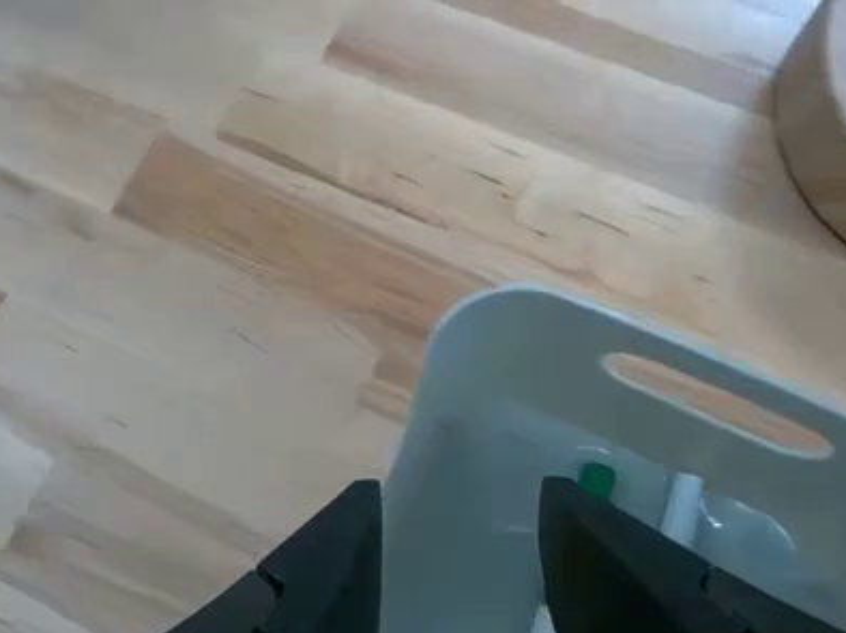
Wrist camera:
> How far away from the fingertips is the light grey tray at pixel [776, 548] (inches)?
roughly 6.0 inches
